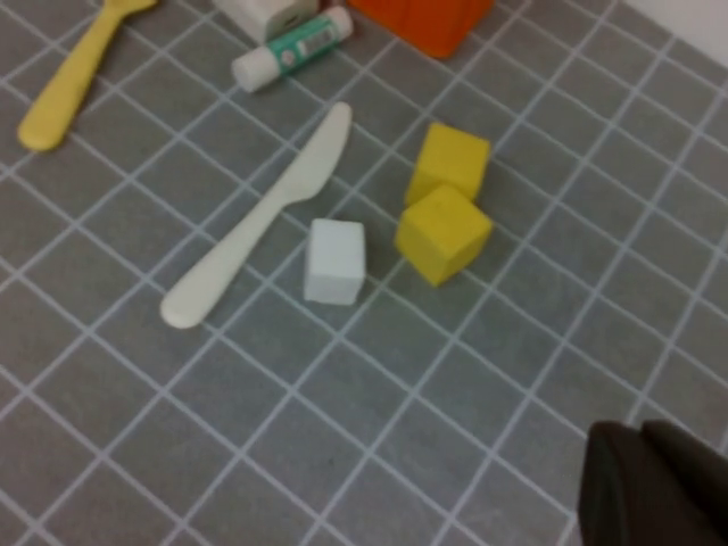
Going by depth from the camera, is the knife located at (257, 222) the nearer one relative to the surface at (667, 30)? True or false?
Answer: True.
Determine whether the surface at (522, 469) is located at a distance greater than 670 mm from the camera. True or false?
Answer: False.
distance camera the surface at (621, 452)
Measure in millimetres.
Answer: 103 mm.
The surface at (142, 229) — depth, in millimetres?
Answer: 372 mm.
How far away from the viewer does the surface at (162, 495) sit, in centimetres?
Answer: 31.8 cm.
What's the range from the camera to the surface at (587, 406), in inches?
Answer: 14.7 in.
